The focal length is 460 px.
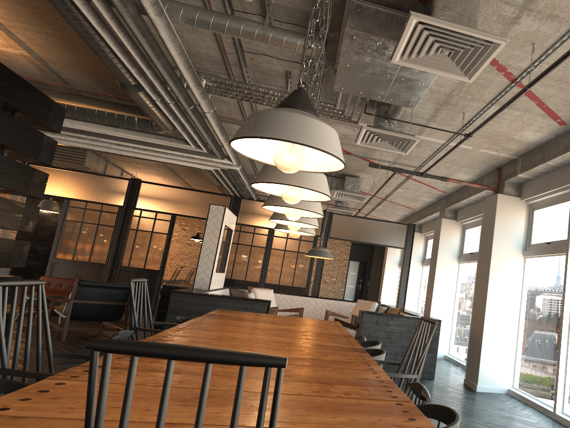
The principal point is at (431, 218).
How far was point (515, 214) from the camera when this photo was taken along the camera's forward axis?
652 centimetres

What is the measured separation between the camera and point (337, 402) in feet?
5.10

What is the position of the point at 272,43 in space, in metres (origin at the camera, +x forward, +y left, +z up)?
(3.40, 1.17, 1.29)

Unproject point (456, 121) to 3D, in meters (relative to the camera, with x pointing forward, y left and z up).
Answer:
(5.19, -0.27, 1.08)

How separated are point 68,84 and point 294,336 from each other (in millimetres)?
4838

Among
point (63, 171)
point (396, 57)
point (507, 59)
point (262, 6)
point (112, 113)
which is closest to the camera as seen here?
point (396, 57)

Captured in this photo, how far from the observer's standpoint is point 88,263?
395 inches

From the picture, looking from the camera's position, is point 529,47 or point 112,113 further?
point 112,113

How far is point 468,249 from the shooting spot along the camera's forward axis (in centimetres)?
890

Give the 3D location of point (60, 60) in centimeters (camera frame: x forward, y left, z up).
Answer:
(486, 391, 166)

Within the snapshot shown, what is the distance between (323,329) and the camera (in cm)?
376

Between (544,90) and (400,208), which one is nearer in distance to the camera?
(544,90)

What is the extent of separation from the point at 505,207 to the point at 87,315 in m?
5.90

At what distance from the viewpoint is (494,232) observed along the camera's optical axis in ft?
21.0

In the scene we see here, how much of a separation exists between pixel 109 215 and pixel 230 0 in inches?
356

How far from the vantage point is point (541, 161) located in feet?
18.4

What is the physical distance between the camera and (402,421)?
4.67 feet

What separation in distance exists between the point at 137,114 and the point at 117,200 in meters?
4.72

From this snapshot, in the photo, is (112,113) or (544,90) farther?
(112,113)

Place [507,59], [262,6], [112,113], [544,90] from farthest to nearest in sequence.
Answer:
1. [112,113]
2. [544,90]
3. [507,59]
4. [262,6]

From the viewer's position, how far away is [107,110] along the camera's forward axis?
18.4ft

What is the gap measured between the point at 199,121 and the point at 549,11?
12.8 ft

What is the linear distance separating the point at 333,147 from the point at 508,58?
8.80 ft
